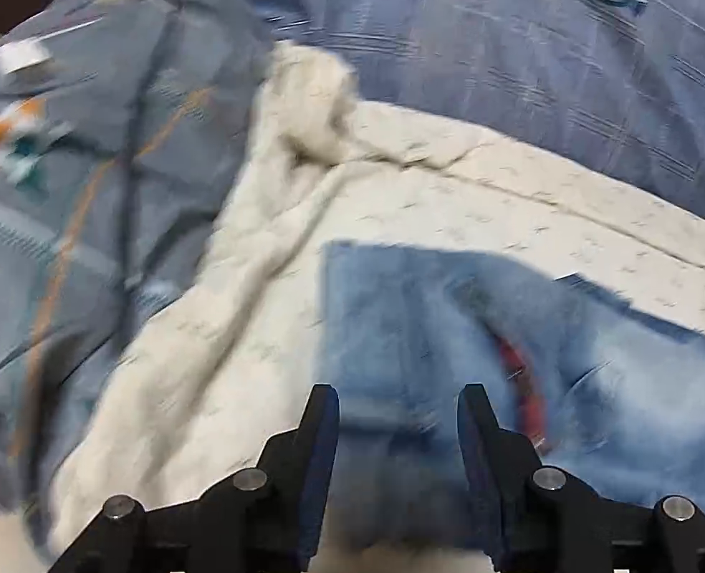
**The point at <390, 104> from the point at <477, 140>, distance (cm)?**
My estimate is 11.8 centimetres.

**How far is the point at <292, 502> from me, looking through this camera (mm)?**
75 millimetres from the camera.

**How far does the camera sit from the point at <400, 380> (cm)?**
That's 23.1 centimetres.

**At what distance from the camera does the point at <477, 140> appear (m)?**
It's roughly 0.510 metres from the lens.

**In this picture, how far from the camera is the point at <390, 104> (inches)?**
20.6 inches from the camera.

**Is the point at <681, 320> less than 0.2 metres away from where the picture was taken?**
No

